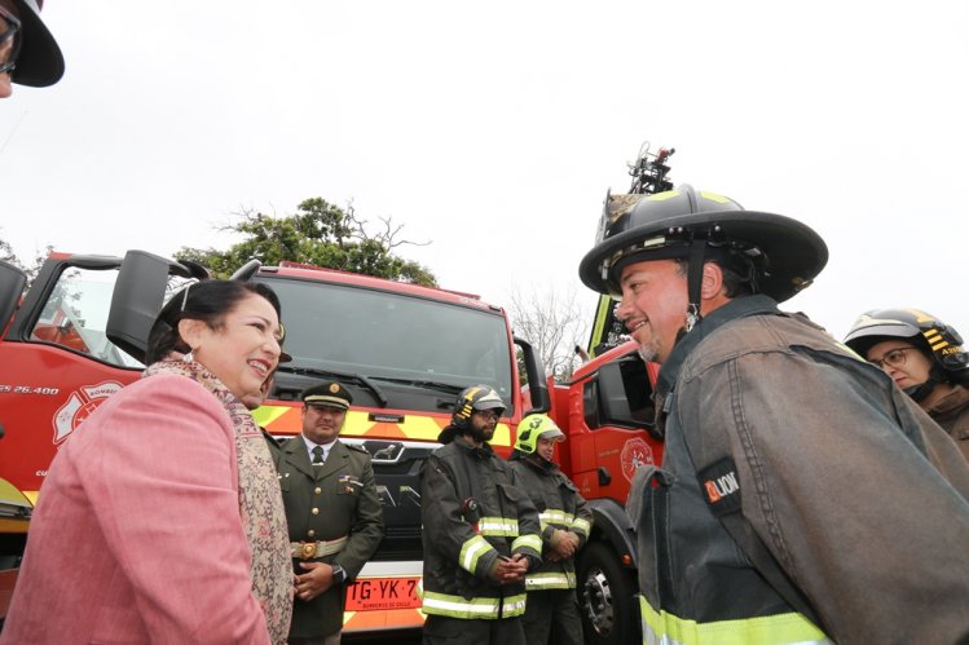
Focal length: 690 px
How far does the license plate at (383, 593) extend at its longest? 0.36 m
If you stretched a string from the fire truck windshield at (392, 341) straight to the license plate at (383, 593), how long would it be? 1.47 m
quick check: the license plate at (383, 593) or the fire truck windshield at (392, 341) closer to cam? The license plate
